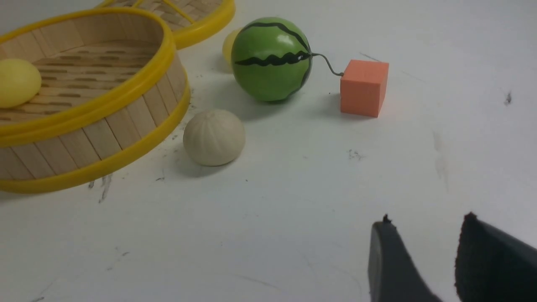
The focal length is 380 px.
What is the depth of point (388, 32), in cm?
43.5
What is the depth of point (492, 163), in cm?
27.9
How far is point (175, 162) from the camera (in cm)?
33.5
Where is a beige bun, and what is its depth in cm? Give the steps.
Pixel: (214, 137)
Edges: (183, 137), (245, 137)
Size in pixels = 245 − 183 = 62 px
Real size ≈ 5.1 cm
Depth = focal length × real size ÷ size in pixels = 380 × 5.1 ÷ 62 = 31.3 cm
